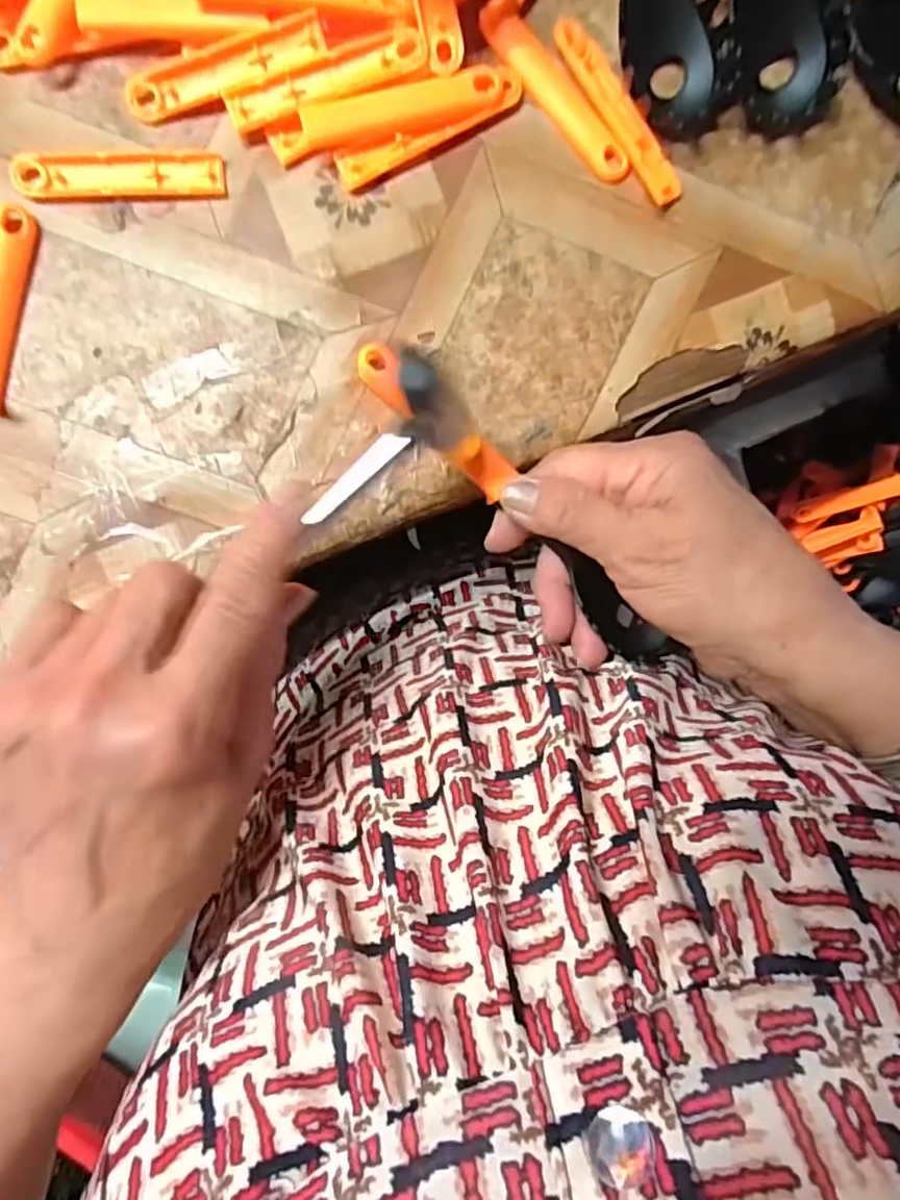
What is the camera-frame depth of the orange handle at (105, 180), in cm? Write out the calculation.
Edges: (9, 178), (226, 175)
True span across the view ≈ 8.1 cm
Span in pixels = √((226 - 9)² + (178 - 175)²) = 217 px
Focal length ≈ 670 px
Distance from the camera = focal length × true span / span in pixels = 670 × 8.1 / 217 = 25.0 cm
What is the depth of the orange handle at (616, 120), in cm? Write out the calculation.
Edges: (559, 19), (675, 203)
True span across the view ≈ 8.3 cm
Span in pixels = √((675 - 559)² + (203 - 19)²) = 218 px
Distance from the camera = focal length × true span / span in pixels = 670 × 8.3 / 218 = 25.5 cm
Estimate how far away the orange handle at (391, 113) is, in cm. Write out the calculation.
Edges: (302, 133), (505, 86)
True span across the view ≈ 7.8 cm
Span in pixels = √((505 - 302)² + (133 - 86)²) = 208 px
Distance from the camera = focal length × true span / span in pixels = 670 × 7.8 / 208 = 25.1 cm
